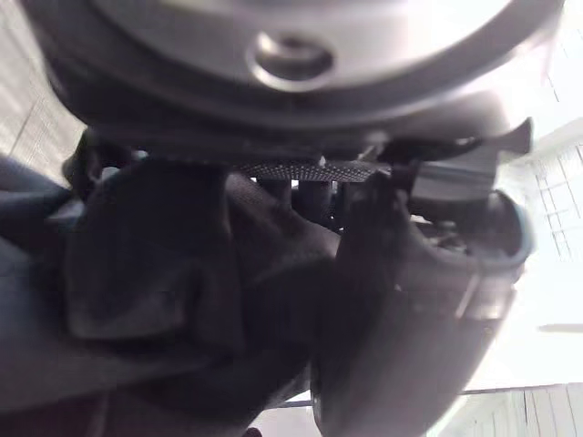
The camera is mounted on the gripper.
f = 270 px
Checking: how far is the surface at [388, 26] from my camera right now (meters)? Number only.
0.040
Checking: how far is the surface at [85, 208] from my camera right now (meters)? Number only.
0.071
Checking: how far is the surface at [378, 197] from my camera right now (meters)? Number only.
0.061
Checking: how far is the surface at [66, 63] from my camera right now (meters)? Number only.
0.043
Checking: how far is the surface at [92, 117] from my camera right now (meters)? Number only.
0.053
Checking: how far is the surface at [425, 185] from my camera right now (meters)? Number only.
0.057
